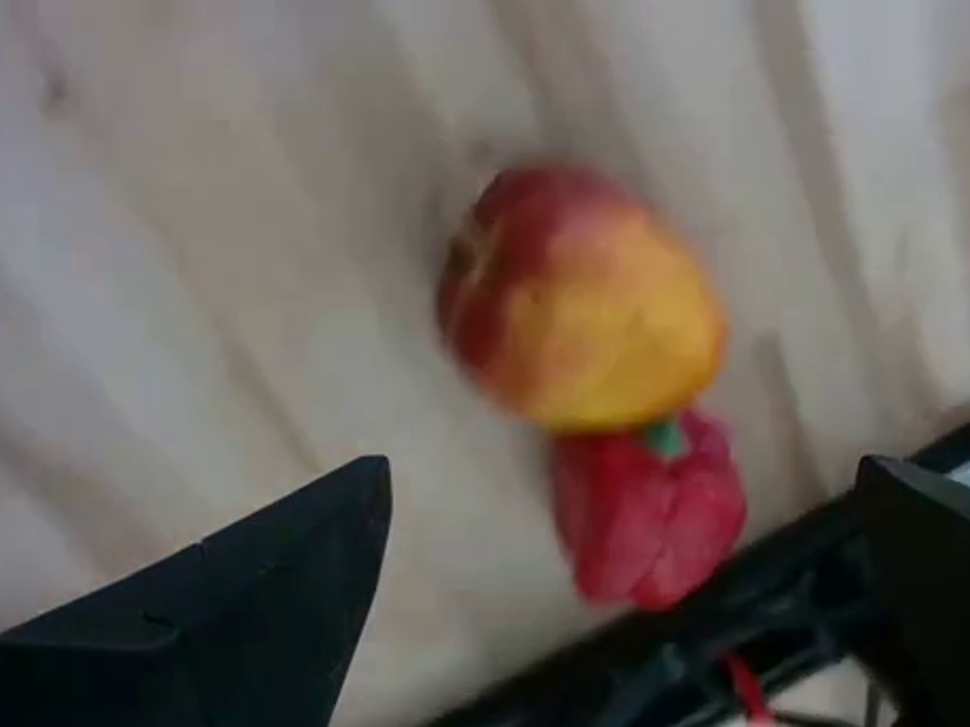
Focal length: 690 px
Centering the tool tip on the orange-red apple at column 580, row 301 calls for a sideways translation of 1 cm left.
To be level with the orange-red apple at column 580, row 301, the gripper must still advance 8 cm.
